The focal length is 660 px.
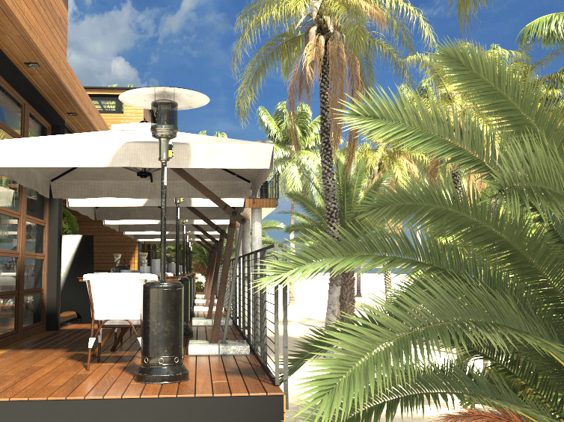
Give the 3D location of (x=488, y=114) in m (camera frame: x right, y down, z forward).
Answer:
(1.52, -0.71, 4.97)

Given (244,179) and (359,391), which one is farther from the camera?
(244,179)

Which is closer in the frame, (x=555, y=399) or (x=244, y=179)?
(x=555, y=399)

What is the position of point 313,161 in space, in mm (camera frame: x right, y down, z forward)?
(2439, -3814, 51270)

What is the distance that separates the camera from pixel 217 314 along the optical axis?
660 centimetres

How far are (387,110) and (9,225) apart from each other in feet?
16.0

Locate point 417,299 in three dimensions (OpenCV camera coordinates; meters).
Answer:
(0.69, 0.45, 3.43)

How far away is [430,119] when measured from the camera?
4166 millimetres

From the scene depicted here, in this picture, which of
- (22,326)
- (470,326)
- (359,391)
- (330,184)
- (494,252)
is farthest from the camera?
(330,184)

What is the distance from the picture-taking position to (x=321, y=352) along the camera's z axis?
5082 mm

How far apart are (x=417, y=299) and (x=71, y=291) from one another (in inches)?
315

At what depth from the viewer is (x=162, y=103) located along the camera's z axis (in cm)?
499

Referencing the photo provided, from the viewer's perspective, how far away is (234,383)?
474cm

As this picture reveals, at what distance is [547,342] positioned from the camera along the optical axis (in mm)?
3411

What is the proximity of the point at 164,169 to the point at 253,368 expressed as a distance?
180 centimetres

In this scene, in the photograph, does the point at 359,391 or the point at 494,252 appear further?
the point at 494,252

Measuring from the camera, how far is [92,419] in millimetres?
4223

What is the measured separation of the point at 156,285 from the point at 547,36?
27.0 metres

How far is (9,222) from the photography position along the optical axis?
7214 mm

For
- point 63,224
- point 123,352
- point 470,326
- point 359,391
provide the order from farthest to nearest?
point 63,224 → point 123,352 → point 470,326 → point 359,391

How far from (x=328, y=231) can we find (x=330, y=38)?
577cm

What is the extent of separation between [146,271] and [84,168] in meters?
1.72

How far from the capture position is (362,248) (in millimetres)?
4628
